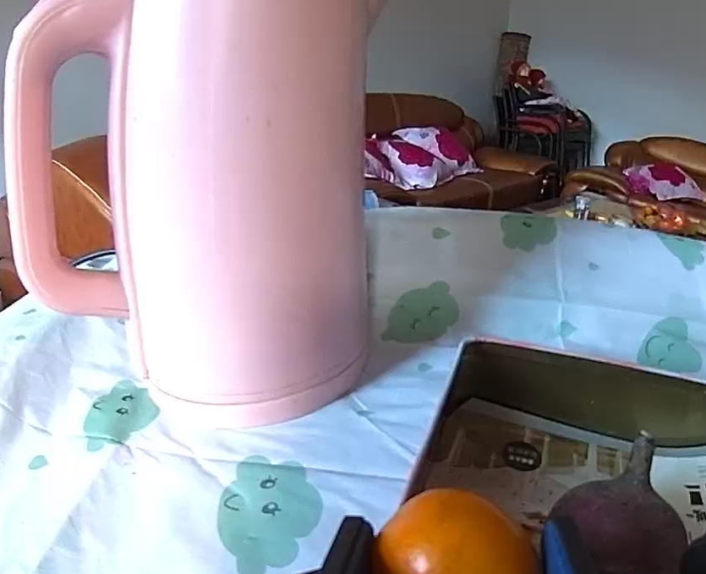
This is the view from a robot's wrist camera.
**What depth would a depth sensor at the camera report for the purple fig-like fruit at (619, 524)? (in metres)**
0.128 m

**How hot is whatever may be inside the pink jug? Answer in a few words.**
Can't tell from the photo.

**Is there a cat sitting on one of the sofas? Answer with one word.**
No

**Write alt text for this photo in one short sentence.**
A pink jug stands on a patterned tablecloth beside an open box, with an orange fruit and a purple root-like item in front.

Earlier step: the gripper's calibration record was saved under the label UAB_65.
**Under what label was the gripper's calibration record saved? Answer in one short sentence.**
The calibration record was saved under the label UAB_65.

